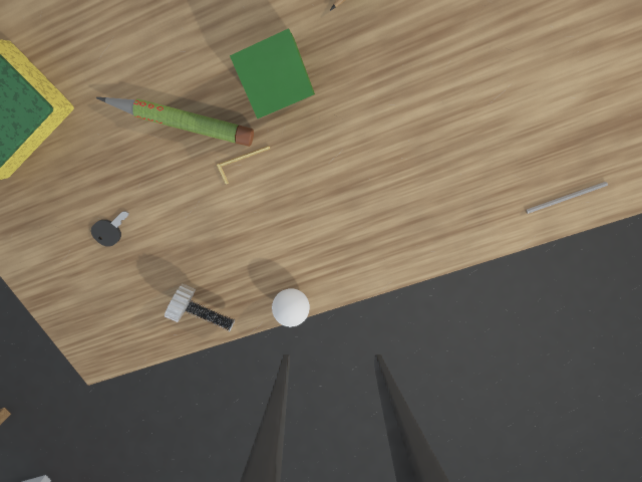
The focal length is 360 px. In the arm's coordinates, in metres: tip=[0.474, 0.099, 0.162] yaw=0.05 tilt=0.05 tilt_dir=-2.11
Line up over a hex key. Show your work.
Hex key: pixel (238, 159)
Going straight down, the gripper lands at: (327, 213)
Offset right in the image ≈ -0.085 m
Offset up in the image ≈ 0.052 m
Image right, in the arm's axes = (cos(yaw), sin(yaw)) = (cos(0.05), sin(0.05)) = (0.999, 0.050)
Image up, in the arm's axes = (-sin(yaw), cos(yaw)) = (-0.050, 0.999)
Move = offset right × image right + offset up × image up = -0.085 × (0.999, 0.050) + 0.052 × (-0.050, 0.999) = (-0.088, 0.048) m
New position = tip + move = (0.474, 0.099) + (-0.088, 0.048) = (0.386, 0.147) m
Distance to move = √((-0.088)² + 0.048²) = 0.100 m
Lined up already (within 0.02 m)? 0.100 ≥ 0.02, so no
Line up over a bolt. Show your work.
Bolt: pixel (185, 304)
Going straight down, the gripper lands at: (327, 213)
Offset right in the image ≈ -0.144 m
Offset up in the image ≈ -0.091 m
Image right, in the arm's axes = (cos(yaw), sin(yaw)) = (cos(0.05), sin(0.05)) = (0.999, 0.050)
Image up, in the arm's axes = (-sin(yaw), cos(yaw)) = (-0.050, 0.999)
Move = offset right × image right + offset up × image up = -0.144 × (0.999, 0.050) + (-0.091) × (-0.050, 0.999) = (-0.139, -0.098) m
New position = tip + move = (0.474, 0.099) + (-0.139, -0.098) = (0.335, 0.001) m
Distance to move = √((-0.139)² + (-0.098)²) = 0.170 m
Lined up already (within 0.02 m)? 0.170 ≥ 0.02, so no
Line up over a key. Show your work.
Key: pixel (108, 230)
Going straight down, the gripper lands at: (327, 213)
Offset right in the image ≈ -0.224 m
Offset up in the image ≈ -0.023 m
Image right, in the arm's axes = (cos(yaw), sin(yaw)) = (cos(0.05), sin(0.05)) = (0.999, 0.050)
Image up, in the arm's axes = (-sin(yaw), cos(yaw)) = (-0.050, 0.999)
Move = offset right × image right + offset up × image up = -0.224 × (0.999, 0.050) + (-0.023) × (-0.050, 0.999) = (-0.223, -0.034) m
New position = tip + move = (0.474, 0.099) + (-0.223, -0.034) = (0.251, 0.065) m
Distance to move = √((-0.223)² + (-0.034)²) = 0.226 m
Lined up already (within 0.02 m)? 0.226 ≥ 0.02, so no
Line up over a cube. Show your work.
Cube: pixel (273, 73)
Going straight down, the gripper lands at: (327, 213)
Offset right in the image ≈ -0.045 m
Offset up in the image ≈ 0.125 m
Image right, in the arm's axes = (cos(yaw), sin(yaw)) = (cos(0.05), sin(0.05)) = (0.999, 0.050)
Image up, in the arm's axes = (-sin(yaw), cos(yaw)) = (-0.050, 0.999)
Move = offset right × image right + offset up × image up = -0.045 × (0.999, 0.050) + 0.125 × (-0.050, 0.999) = (-0.051, 0.123) m
New position = tip + move = (0.474, 0.099) + (-0.051, 0.123) = (0.423, 0.222) m
Distance to move = √((-0.051)² + 0.123²) = 0.133 m
Lined up already (within 0.02 m)? 0.133 ≥ 0.02, so no
